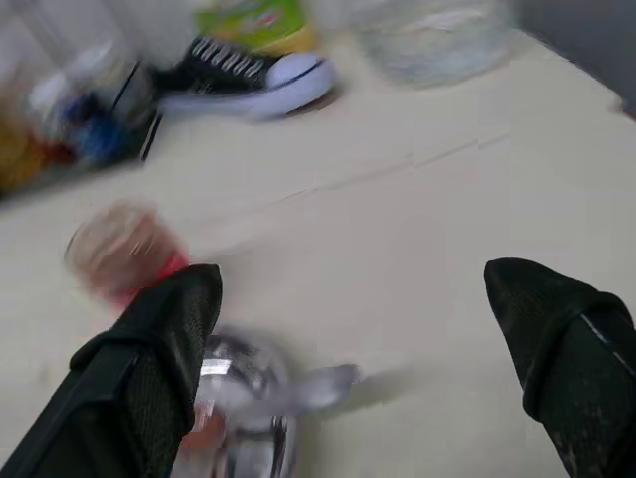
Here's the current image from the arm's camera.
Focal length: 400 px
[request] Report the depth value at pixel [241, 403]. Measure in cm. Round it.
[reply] 21 cm
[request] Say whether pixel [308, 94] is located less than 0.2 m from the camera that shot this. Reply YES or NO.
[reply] NO
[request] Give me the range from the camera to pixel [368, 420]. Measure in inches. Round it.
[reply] 7 in
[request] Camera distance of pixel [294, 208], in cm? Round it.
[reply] 33 cm
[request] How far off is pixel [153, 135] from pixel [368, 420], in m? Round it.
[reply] 0.47 m
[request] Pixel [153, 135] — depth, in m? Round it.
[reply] 0.52 m
